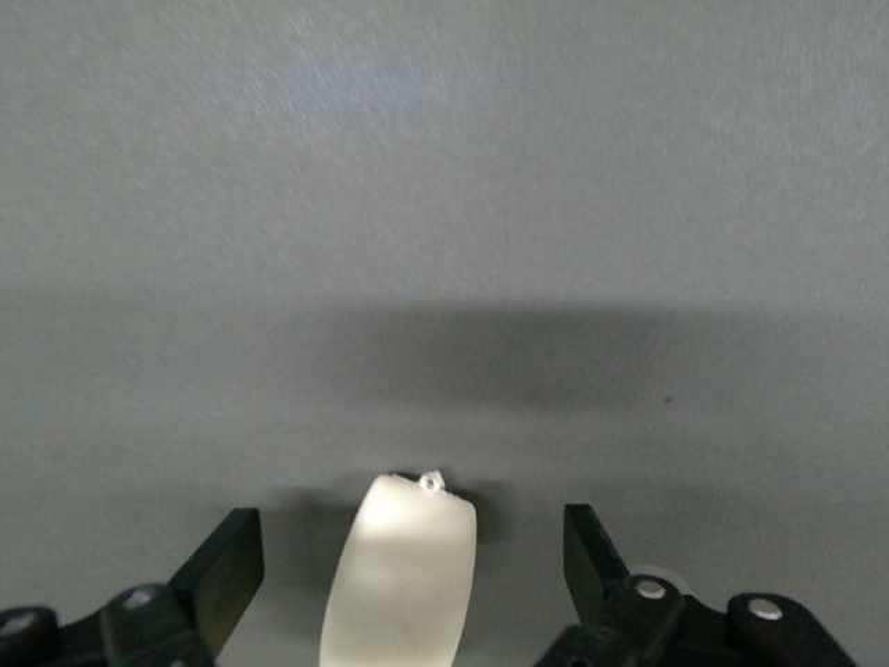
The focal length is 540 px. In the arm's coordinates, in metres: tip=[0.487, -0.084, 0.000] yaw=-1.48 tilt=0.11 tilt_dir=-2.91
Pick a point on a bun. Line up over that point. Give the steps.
Bun: at (400, 573)
Spot straight below the gripper: (415, 543)
Error right in the picture ~ -0.003 m
Error up in the picture ~ 0.005 m (measured parallel to the ground, though from here the point appears below the landing spot)
Picture right, in the arm's axes = (cos(yaw), sin(yaw)) = (cos(-1.48), sin(-1.48)) = (0.091, -0.996)
Picture up, in the arm's axes = (-sin(yaw), cos(yaw)) = (0.996, 0.091)
Move = error right * picture right + error up * picture up = -0.003 * (0.091, -0.996) + 0.005 * (0.996, 0.091) = (0.005, 0.003) m
Target = tip + move = (0.487, -0.084) + (0.005, 0.003) = (0.492, -0.081) m
Distance to move = sqrt(0.005**2 + 0.003**2) = 0.006 m
Lined up before moving (within 0.02 m)? 0.006 < 0.02, so yes
